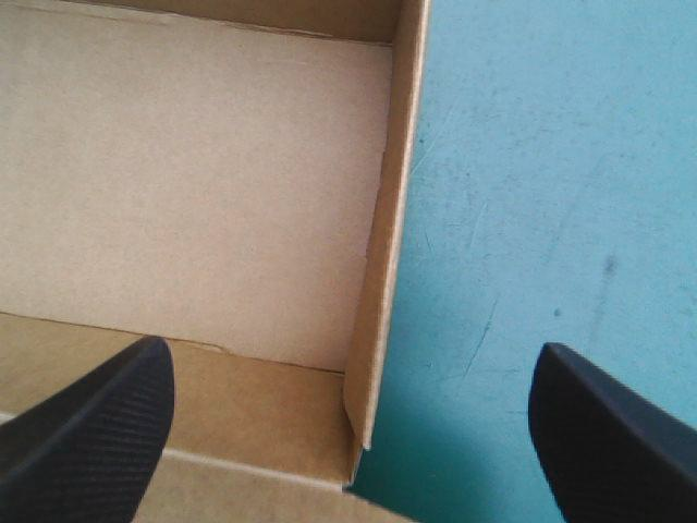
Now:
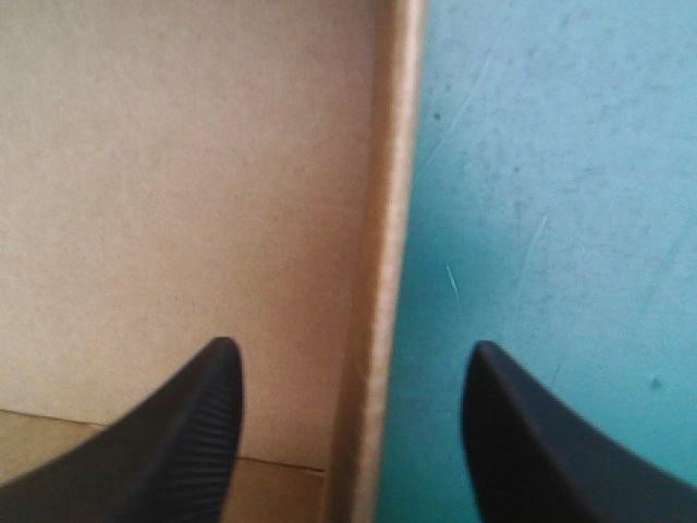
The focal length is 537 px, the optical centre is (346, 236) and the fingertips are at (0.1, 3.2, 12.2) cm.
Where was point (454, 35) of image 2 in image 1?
[432, 96]
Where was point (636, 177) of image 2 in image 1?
[537, 181]
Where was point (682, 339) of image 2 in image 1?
[570, 282]
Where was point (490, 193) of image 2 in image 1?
[452, 188]
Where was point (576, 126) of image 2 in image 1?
[501, 151]
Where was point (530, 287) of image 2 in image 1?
[477, 248]
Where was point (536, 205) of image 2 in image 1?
[479, 196]
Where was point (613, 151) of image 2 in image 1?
[523, 166]
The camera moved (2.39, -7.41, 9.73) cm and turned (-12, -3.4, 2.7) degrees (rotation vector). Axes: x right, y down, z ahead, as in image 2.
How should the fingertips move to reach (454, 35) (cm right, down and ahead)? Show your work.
Same point in image 1: (432, 96)
Lens distortion: small
Without the rotation = (432, 96) rotated by (12, 3.4, -2.7) degrees = (464, -41)
Parallax in y = -41 - 35 = -76 px
Pixels from centre = -41 - 236 = -277 px
Depth = (focal length * move down - pixels from centre * move ahead) / parallax = (537 * (-7.41) - (-277) * 9.73) / (-76) = (-3979.17 - (-2695.21)) / (-76) = -1283.96 / (-76) = 16.9 cm
Right of the camera = (x - centre x) * depth / focal length = (454 - 346) * 16.9 / 537 = 3.4 cm
Down from the camera = (y - centre y) * depth / focal length = (35 - 236) * 16.9 / 537 = -6.3 cm
Offset = (right, down, depth) - fingertips = (3.4, -6.3, 16.9) - (0.1, 3.2, 12.2) = (3.3, -9.5, 4.7) cm
If I closed now, would that point be between the fingertips? no
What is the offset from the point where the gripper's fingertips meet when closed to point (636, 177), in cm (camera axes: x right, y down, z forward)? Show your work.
Same point in image 1: (537, 181)
Lens distortion: small
Without the rotation = (537, 181) rotated by (12, 3.4, -2.7) degrees = (578, 50)
Parallax in y = 50 - 177 = -127 px
Pixels from centre = 50 - 236 = -186 px
Depth = (focal length * move down - pixels from centre * move ahead) / parallax = (537 * (-7.41) - (-186) * 9.73) / (-127) = (-3979.17 - (-1809.78)) / (-127) = -2169.39 / (-127) = 17.1 cm
Right of the camera = (x - centre x) * depth / focal length = (636 - 346) * 17.1 / 537 = 9.2 cm
Down from the camera = (y - centre y) * depth / focal length = (177 - 236) * 17.1 / 537 = -1.9 cm
Offset = (right, down, depth) - fingertips = (9.2, -1.9, 17.1) - (0.1, 3.2, 12.2) = (9.1, -5.1, 4.9) cm
If I closed now, would that point be between the fingertips? no
